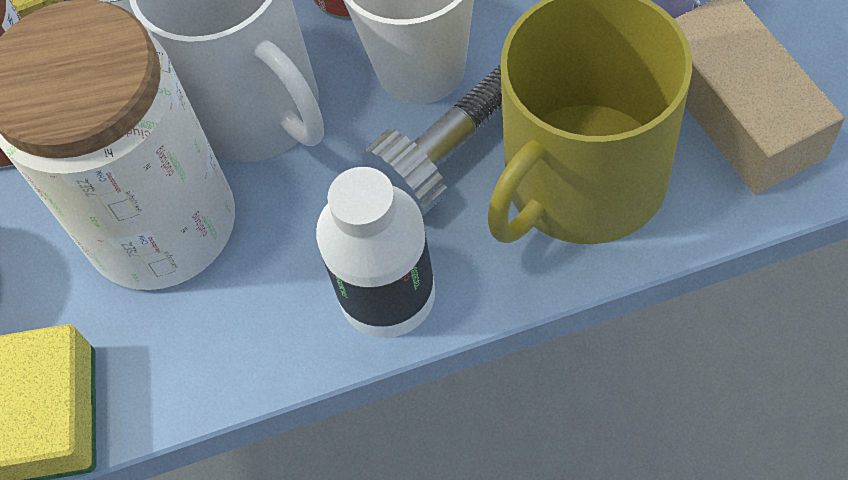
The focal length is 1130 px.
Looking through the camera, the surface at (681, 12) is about 62.3 centimetres away.
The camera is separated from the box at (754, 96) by 59.3 centimetres.
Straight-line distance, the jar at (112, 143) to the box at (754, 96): 32.7 centimetres.
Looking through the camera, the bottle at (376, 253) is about 52.1 centimetres away.
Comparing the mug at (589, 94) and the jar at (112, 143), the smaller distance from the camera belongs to the jar.
